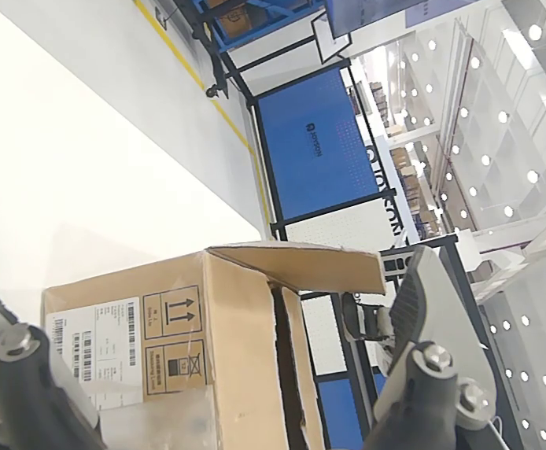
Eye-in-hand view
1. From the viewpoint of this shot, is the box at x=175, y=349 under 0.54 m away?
Yes
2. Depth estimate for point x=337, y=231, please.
3.47 m
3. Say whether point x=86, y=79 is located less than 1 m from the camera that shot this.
No
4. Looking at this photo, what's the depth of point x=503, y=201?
5.44 m
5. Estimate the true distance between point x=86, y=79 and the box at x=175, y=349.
1.61 m
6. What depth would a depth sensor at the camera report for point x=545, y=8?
4.05 m
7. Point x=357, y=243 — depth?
3.38 m
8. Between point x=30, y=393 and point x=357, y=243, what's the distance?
3.41 m
